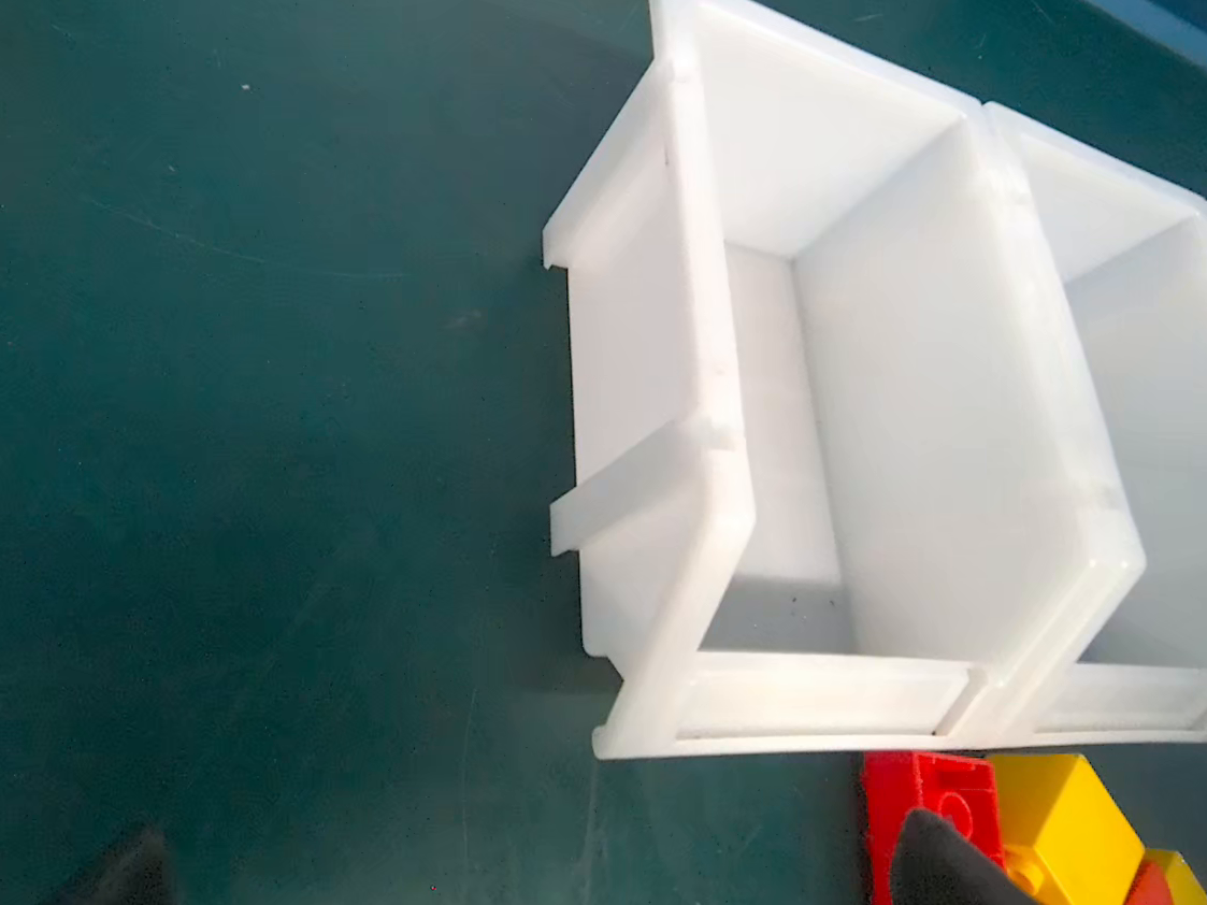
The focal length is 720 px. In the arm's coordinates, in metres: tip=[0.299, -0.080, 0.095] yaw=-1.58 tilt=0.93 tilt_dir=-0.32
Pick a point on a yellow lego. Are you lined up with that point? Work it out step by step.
Yellow lego: at (1073, 844)
Going straight down, the gripper lands at: (381, 795)
Offset right in the image ≈ 0.196 m
Offset up in the image ≈ -0.016 m
Image right, in the arm's axes = (cos(yaw), sin(yaw)) = (cos(-1.58), sin(-1.58)) = (-0.009, -1.000)
Image up, in the arm's axes = (-sin(yaw), cos(yaw)) = (1.000, -0.009)
Move = offset right × image right + offset up × image up = 0.196 × (-0.009, -1.000) + (-0.016) × (1.000, -0.009) = (-0.018, -0.196) m
Target = tip + move = (0.299, -0.080) + (-0.018, -0.196) = (0.281, -0.276) m
Length of the move = √((-0.018)² + (-0.196)²) = 0.197 m
Lined up (within 0.02 m)? 0.197 ≥ 0.02, so no
